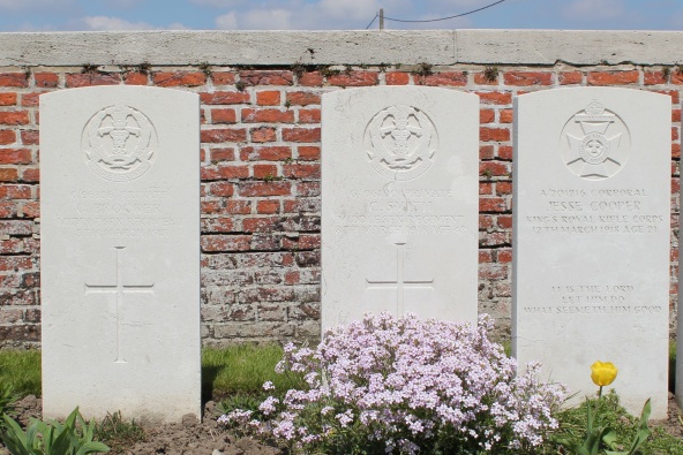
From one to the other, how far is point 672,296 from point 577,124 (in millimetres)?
2714

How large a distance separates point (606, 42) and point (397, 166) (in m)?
2.51

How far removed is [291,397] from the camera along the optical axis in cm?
468

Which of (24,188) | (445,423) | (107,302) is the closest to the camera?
(445,423)

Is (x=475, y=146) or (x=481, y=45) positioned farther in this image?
(x=481, y=45)

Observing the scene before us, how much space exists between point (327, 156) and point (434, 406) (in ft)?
5.37

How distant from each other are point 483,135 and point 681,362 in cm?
222

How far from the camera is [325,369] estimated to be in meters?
4.79

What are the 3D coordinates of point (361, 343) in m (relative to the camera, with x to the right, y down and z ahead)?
(0.10, 0.58, 4.80)

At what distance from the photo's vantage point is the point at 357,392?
14.4 feet

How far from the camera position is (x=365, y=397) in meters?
4.28

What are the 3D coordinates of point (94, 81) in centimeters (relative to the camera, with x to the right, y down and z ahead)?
(-173, -102, 665)

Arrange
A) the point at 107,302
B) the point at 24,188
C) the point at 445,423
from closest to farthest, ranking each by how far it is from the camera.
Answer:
the point at 445,423 → the point at 107,302 → the point at 24,188

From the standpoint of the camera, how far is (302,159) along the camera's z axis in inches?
268

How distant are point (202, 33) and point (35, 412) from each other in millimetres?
2848

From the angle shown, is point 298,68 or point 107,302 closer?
point 107,302

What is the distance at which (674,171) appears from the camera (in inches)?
283

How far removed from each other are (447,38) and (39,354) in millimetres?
3563

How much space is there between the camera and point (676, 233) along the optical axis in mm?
7431

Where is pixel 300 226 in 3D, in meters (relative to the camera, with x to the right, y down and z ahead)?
(-0.29, -0.01, 6.85)

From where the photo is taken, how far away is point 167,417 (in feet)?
17.2

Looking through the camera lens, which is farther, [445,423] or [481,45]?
[481,45]

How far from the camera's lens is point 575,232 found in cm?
531
